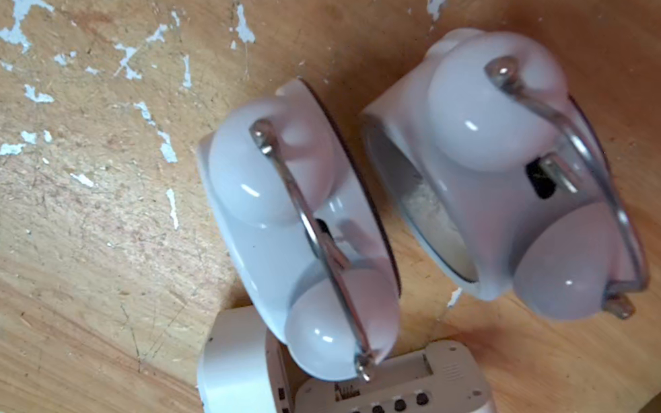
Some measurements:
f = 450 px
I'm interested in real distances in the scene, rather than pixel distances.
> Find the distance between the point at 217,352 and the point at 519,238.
About 13 cm
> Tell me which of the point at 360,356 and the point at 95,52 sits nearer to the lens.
The point at 360,356
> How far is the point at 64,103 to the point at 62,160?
About 3 cm
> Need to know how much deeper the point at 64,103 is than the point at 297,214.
About 9 cm
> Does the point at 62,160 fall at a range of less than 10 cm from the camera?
No
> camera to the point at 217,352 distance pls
About 19 cm
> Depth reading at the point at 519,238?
About 14 cm
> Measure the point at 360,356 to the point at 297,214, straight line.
About 4 cm
